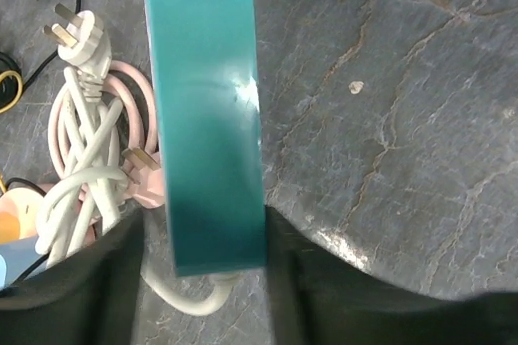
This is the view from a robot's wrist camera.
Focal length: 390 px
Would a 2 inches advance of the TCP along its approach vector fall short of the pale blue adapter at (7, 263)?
Nope

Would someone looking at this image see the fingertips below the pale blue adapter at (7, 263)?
Nope

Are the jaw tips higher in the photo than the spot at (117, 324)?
Yep

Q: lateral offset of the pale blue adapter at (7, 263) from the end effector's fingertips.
13.1 centimeters left

